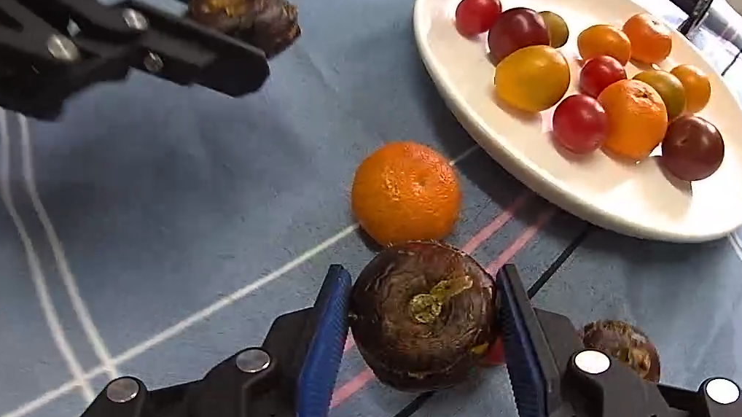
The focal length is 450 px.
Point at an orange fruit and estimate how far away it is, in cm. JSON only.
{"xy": [407, 195], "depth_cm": 16.7}
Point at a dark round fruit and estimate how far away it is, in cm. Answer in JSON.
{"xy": [423, 310], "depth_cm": 10.9}
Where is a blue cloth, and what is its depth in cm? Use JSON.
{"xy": [139, 234], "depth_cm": 15.6}
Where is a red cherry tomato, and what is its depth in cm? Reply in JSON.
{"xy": [479, 10], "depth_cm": 27.0}
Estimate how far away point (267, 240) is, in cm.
17.2
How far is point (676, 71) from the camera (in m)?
0.284
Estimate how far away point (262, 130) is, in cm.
20.6
